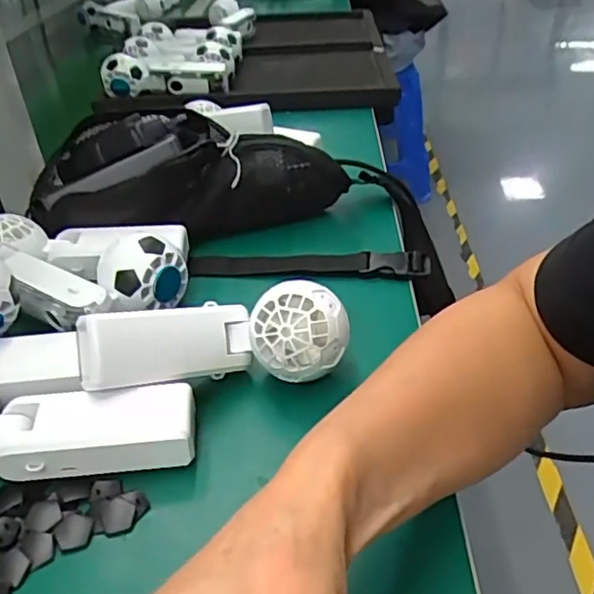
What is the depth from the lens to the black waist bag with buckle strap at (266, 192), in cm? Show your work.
Edge pixels: (33, 184), (455, 302)
True size across the view ~ 38.6 cm
Apparent size = sqrt((455 - 33)**2 + (302 - 184)**2) = 438 px
Focal length ~ 600 px
Depth = focal length * true size / apparent size = 600 * 38.6 / 438 = 52.9 cm
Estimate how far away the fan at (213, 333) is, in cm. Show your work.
Edge pixels: (76, 340), (349, 328)
True size across the view ~ 17.1 cm
Apparent size = sqrt((349 - 76)**2 + (340 - 328)**2) = 273 px
Depth = focal length * true size / apparent size = 600 * 17.1 / 273 = 37.6 cm
